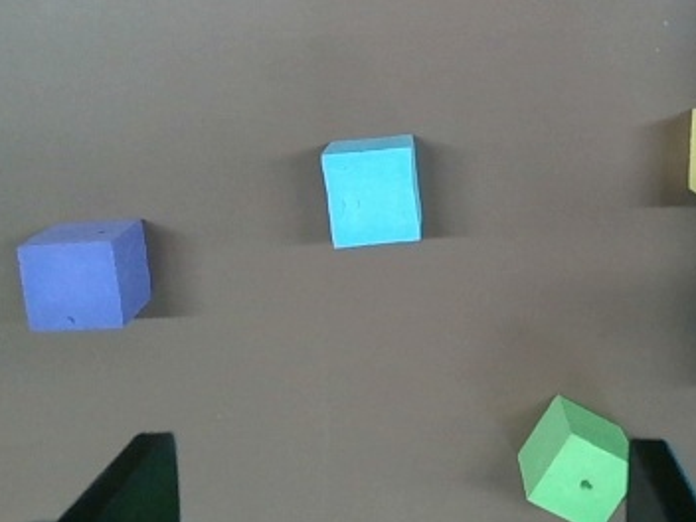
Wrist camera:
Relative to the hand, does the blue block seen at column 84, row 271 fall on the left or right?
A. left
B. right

A

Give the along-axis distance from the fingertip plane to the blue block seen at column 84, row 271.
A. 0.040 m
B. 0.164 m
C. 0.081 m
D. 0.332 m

D

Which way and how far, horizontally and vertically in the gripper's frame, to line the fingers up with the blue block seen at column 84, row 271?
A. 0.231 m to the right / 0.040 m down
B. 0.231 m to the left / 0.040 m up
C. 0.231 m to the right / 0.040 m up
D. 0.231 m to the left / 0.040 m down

D

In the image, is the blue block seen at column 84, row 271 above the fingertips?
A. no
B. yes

B

